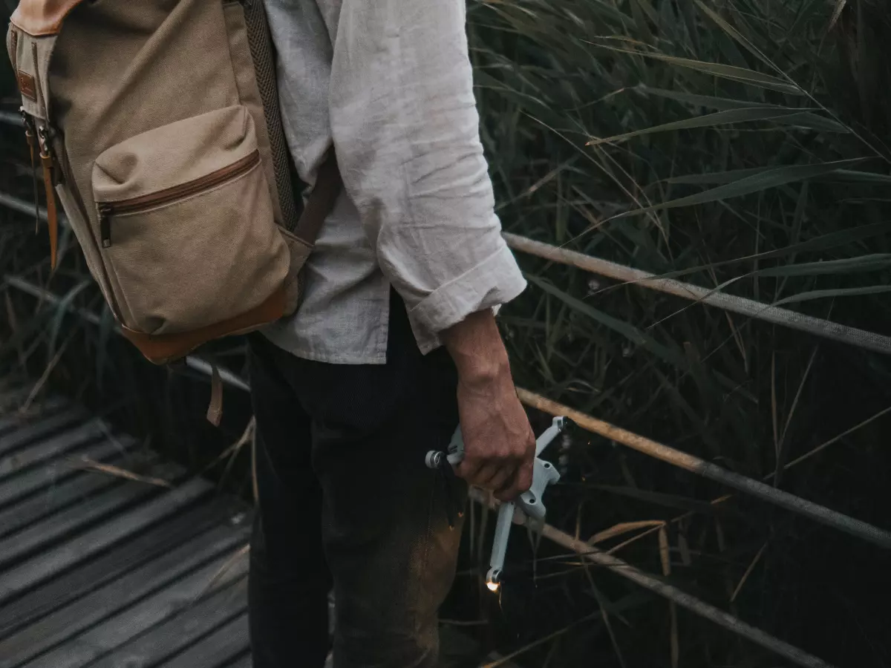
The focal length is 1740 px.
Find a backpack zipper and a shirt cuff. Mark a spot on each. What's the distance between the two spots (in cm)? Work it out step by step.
Backpack zipper: at (169, 195), depth ≈ 196.2 cm
Shirt cuff: at (471, 292), depth ≈ 197.5 cm
Gap across the image ≈ 35.8 cm
Depth gap = 197.5 − 196.2 = 1.3 cm
Distance = √(gap across the image² + depth gap²) = √(35.8² + 1.3²) = 35.8 cm
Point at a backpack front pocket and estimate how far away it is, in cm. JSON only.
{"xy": [188, 226], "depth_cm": 198.0}
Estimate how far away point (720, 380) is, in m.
2.599
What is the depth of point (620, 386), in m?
2.760
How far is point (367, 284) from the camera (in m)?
2.088
